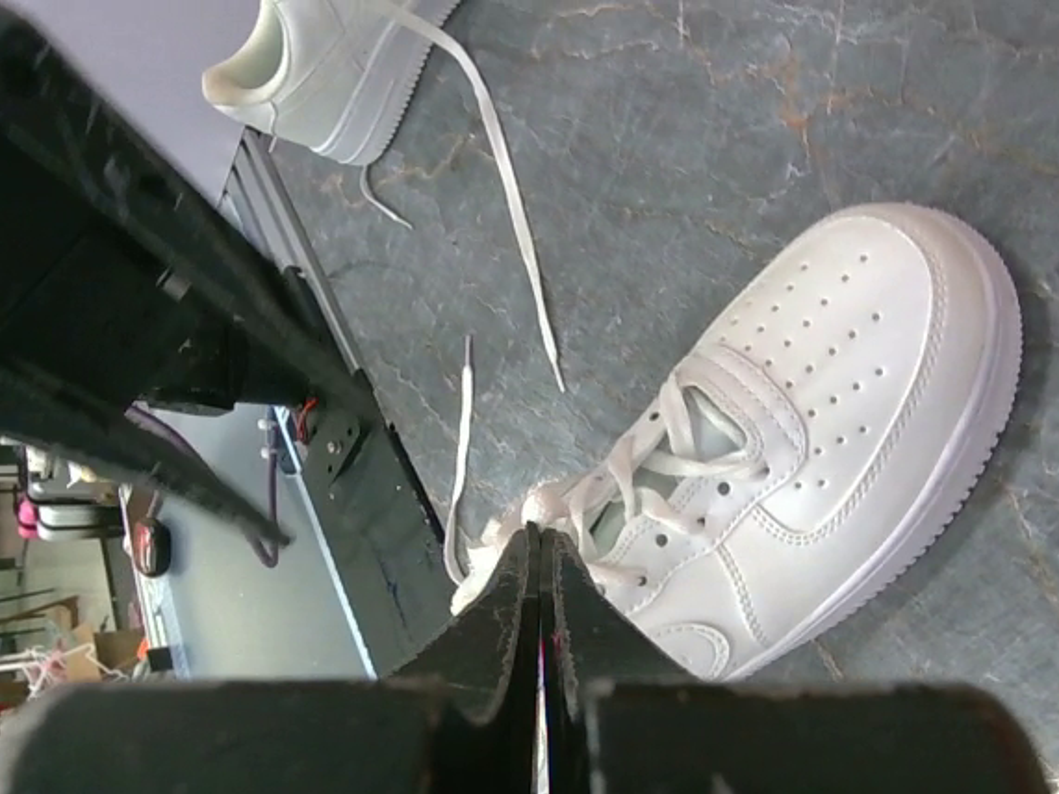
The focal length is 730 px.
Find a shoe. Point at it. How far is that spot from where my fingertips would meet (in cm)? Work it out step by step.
Where the fingertips would meet: pixel (543, 548), depth ≈ 14.9 cm
Shoe: pixel (822, 431), depth ≈ 21.4 cm
Forward = object depth - fingertip depth = 21.4 - 14.9 = 6.5 cm
Right of the fingertips ≈ 8.1 cm
Down from the fingertips ≈ -2.5 cm
Total distance = √(forward² + right² + down²) = √(6.5² + 8.1² + (-2.5)²) = 10.7 cm
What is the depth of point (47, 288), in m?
0.19
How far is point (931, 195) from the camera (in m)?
0.25
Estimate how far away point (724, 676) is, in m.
0.25
